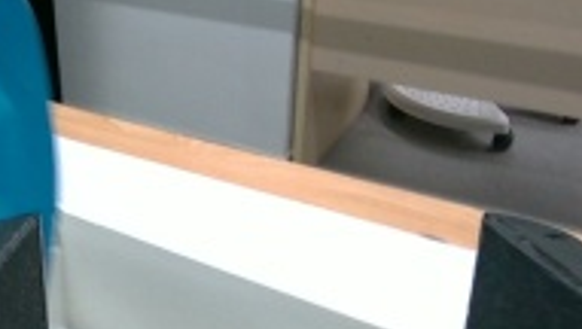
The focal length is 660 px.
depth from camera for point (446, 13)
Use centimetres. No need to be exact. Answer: 147 cm
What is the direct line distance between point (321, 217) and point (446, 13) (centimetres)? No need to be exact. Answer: 106 cm
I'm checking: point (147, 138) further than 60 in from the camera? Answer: Nope
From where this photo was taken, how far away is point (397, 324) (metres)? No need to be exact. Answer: 0.41 m
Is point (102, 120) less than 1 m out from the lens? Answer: Yep
